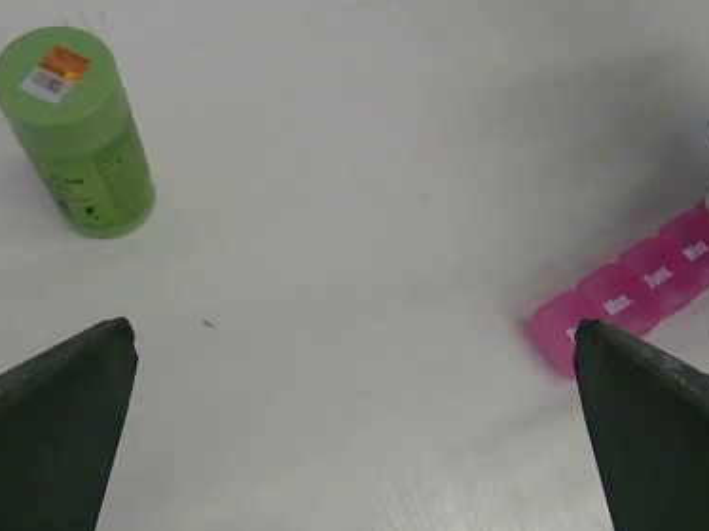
Not the pixel distance, the real one: how far is the upright green bottle @ (72, 131) from point (86, 256)?
A) 10 cm B) 17 cm
Answer: A
Please report how much more distance separates the camera from point (419, 522) than from the upright green bottle @ (72, 131).
A) 9 cm B) 4 cm
Answer: B
Measure how much further back point (217, 258) is relative to point (654, 374).
A) 6 cm B) 56 cm C) 27 cm D) 13 cm
Answer: C
Looking at this photo, what's the depth of point (86, 256)?
A) 60 cm B) 15 cm C) 24 cm D) 38 cm
Answer: D
